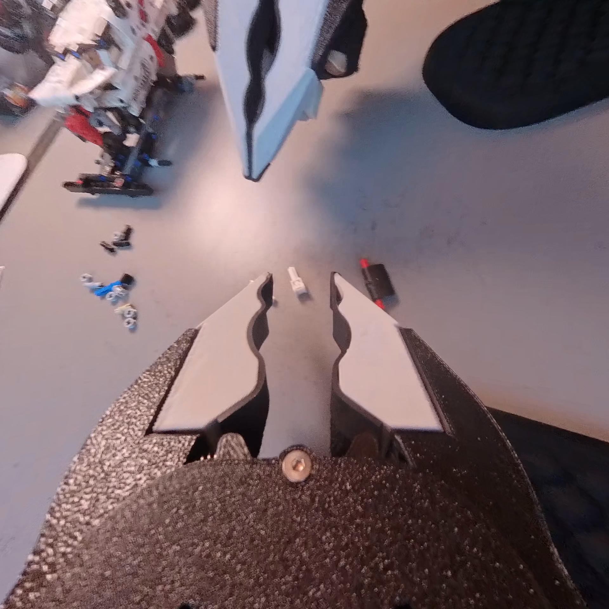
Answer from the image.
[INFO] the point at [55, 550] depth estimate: 4 cm.
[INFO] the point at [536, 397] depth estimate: 14 cm.
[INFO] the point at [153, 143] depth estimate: 26 cm.
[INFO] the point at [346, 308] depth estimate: 11 cm.
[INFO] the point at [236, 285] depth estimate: 20 cm.
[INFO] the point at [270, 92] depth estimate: 14 cm.
